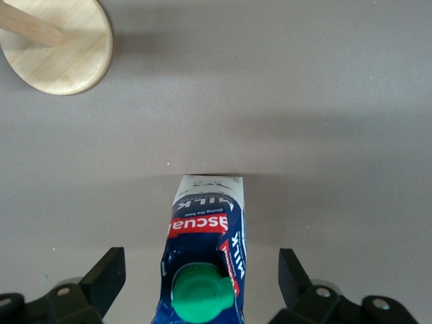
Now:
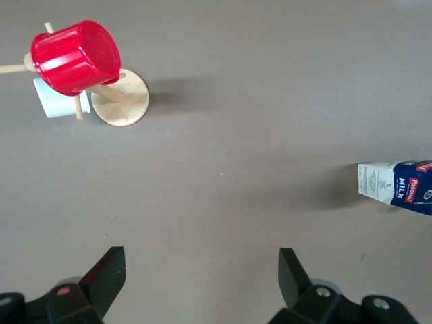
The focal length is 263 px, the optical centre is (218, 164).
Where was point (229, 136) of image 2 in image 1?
[262, 124]
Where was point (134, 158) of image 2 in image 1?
[87, 154]
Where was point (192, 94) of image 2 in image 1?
[196, 37]
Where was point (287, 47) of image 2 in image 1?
out of view
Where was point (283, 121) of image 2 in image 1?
[367, 101]
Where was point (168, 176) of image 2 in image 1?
[147, 189]
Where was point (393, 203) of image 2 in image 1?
out of view
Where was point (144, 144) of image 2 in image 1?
[104, 131]
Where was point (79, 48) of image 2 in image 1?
out of view
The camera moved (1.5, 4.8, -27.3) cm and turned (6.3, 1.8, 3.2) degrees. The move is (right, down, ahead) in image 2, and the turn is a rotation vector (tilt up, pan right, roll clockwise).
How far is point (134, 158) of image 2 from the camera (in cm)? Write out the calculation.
In image 1: (87, 154)
Lens distortion: small
Corrected for the turn = (87, 154) rotated by (-6.3, -1.8, -3.2) degrees = (76, 191)
Parallax in x = 76 - 134 = -58 px
Pixels from centre = 76 - 218 = -142 px
Depth = (focal length * move right - pixels from centre * move ahead) / parallax = (263 * 1.5 - (-142) * (-27.3)) / (-58) = (394.5 - 3876.6) / (-58) = -3482.1 / (-58) = 60.0 cm
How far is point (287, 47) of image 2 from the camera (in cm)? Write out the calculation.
In image 1: out of view, so can't triangulate
Depth by eye: about 57.4 cm
